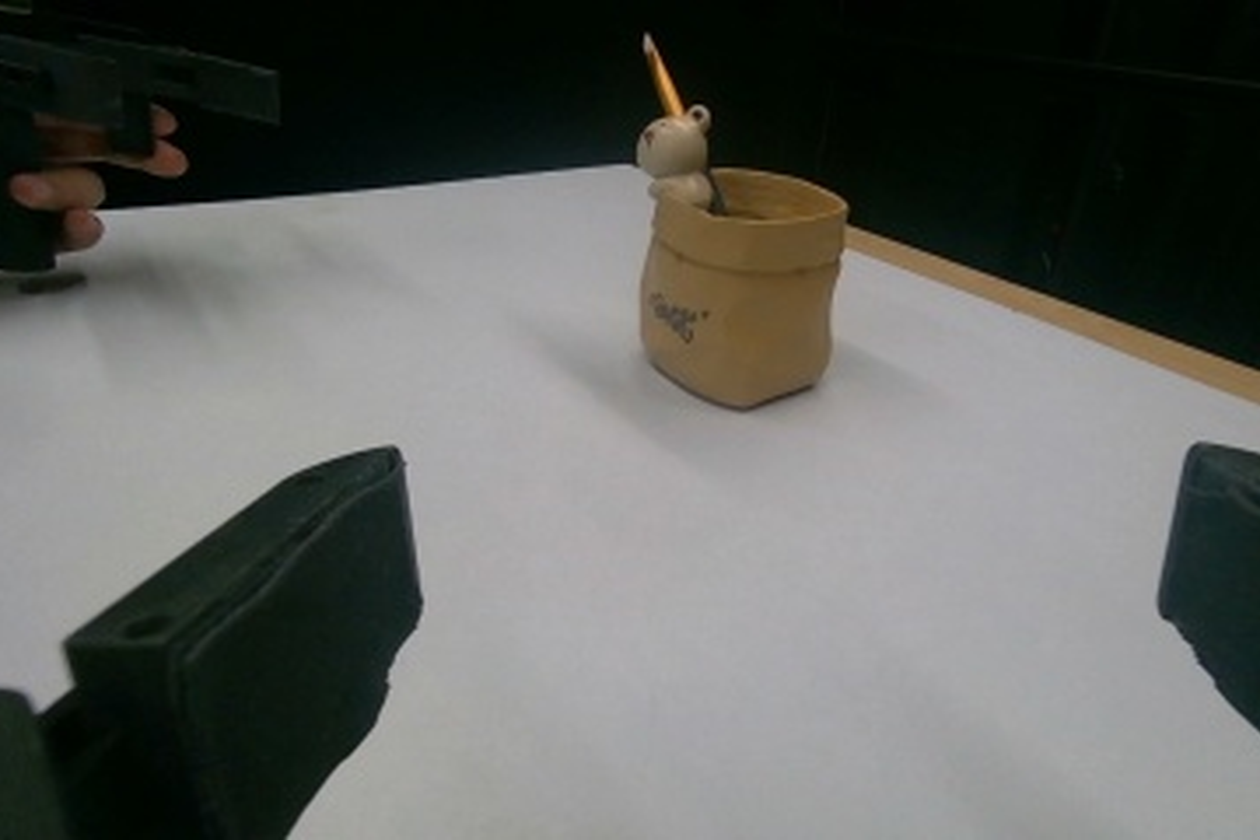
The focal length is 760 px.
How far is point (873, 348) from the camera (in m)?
0.370
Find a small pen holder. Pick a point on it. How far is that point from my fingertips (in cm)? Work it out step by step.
Where the fingertips would meet: at (776, 464), depth ~ 11.2 cm
Small pen holder: at (740, 274), depth ~ 27.8 cm
Forward = object depth - fingertip depth = 27.8 - 11.2 = 16.6 cm
Right of the fingertips ~ 0.0 cm
Down from the fingertips ~ -5.9 cm
Distance = sqrt(forward**2 + right**2 + down**2) = sqrt(16.6**2 + 0.0**2 + (-5.9)**2) = 17.6 cm
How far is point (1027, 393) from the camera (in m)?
0.337
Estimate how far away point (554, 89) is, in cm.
110.7
